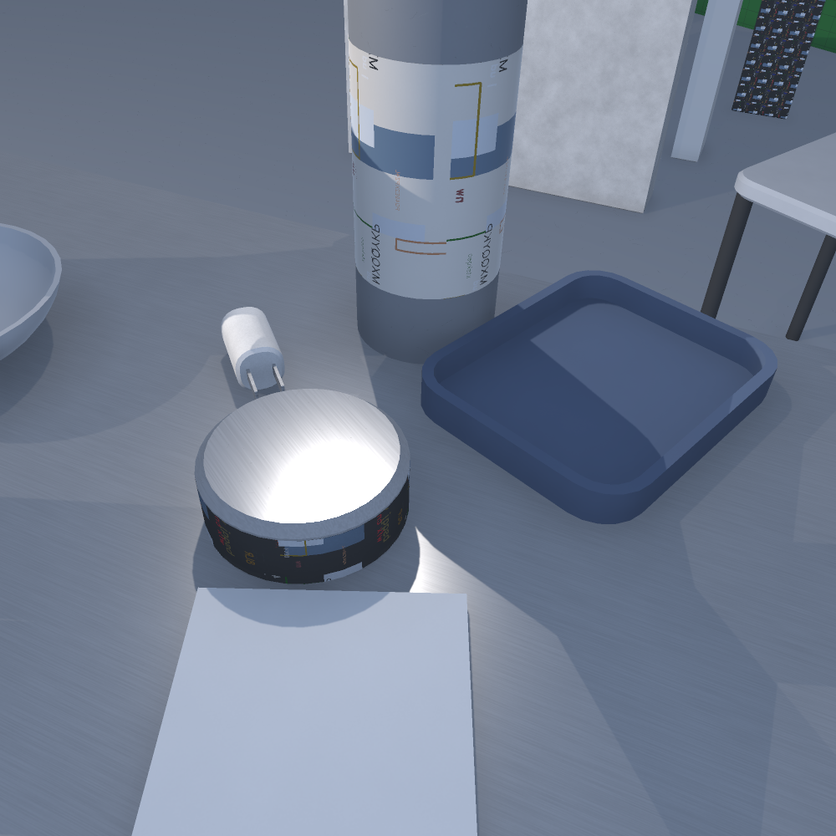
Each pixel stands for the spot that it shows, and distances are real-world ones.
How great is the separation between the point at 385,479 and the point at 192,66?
3067 millimetres

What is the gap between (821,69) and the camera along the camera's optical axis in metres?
3.098

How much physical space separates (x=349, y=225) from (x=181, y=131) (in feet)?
2.665

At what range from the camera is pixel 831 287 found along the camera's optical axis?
6.138 feet

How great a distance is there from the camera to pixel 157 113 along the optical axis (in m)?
2.587

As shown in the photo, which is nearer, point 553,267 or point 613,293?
point 613,293

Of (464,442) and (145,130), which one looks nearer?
(464,442)

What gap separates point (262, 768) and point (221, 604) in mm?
66

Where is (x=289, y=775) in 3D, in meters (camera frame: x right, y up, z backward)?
(-0.040, -0.110, -0.246)

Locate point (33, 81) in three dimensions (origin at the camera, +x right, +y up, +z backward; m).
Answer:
(-1.345, 1.178, -2.782)

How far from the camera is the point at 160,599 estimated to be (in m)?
0.301

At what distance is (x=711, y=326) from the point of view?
42.0cm

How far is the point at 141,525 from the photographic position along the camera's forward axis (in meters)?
0.329

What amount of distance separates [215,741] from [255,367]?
7.24 inches

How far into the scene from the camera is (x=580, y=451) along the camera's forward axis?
0.364 metres

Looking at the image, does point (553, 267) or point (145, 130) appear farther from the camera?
point (145, 130)

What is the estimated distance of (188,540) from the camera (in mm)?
323
